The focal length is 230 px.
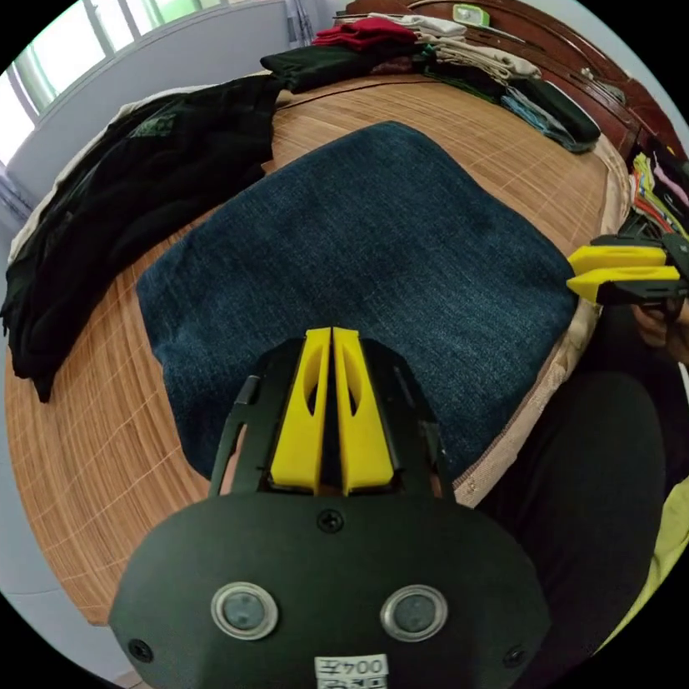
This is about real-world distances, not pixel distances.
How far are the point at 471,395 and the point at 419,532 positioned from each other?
148 mm

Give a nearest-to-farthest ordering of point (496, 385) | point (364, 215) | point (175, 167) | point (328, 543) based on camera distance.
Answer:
1. point (328, 543)
2. point (496, 385)
3. point (364, 215)
4. point (175, 167)

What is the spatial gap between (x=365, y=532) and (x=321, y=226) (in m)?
0.245

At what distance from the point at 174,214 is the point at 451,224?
461 millimetres

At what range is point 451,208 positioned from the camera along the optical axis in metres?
0.237

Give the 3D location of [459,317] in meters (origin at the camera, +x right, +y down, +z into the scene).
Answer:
(0.106, -0.025, 0.202)

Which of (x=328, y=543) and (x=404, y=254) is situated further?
(x=404, y=254)

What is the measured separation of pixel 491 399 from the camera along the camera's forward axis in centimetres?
16.9

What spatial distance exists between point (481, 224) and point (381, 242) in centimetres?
13.1

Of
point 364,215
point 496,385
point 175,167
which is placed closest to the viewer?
point 496,385

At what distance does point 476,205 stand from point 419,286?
0.148m

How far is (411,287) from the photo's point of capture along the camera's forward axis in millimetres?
216

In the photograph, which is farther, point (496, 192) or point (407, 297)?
point (496, 192)

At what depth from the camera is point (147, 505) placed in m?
0.206

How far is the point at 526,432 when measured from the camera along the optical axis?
0.731 ft

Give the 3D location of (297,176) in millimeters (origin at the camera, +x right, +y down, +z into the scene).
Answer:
(-51, -194, 228)

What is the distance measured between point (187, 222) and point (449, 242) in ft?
1.477

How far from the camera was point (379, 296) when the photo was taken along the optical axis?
214 mm

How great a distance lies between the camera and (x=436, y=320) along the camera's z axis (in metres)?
0.203

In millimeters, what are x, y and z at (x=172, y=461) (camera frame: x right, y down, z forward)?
(-217, 153, 229)

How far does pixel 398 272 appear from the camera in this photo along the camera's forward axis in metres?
0.219

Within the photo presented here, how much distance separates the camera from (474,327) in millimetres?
195

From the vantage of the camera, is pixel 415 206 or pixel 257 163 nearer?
pixel 415 206
